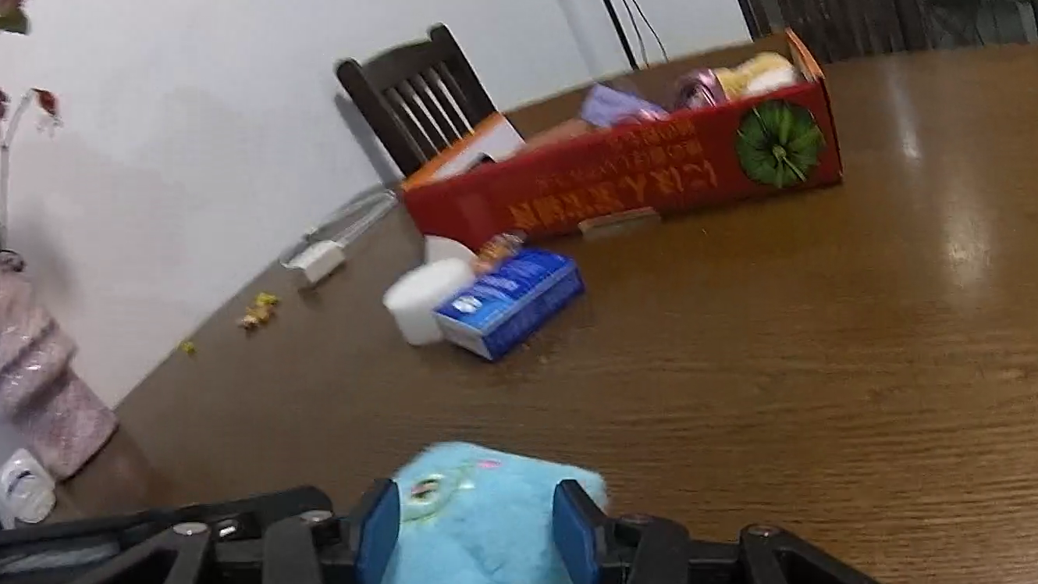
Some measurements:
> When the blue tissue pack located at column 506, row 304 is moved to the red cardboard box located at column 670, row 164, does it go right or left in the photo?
right
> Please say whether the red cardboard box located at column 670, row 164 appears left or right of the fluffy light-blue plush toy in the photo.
right
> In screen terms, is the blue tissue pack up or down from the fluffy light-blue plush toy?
up
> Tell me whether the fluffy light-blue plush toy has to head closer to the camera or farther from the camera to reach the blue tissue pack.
farther
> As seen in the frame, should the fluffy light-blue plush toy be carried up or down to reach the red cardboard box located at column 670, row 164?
up
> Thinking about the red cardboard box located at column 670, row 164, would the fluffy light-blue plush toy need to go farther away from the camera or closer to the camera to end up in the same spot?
farther
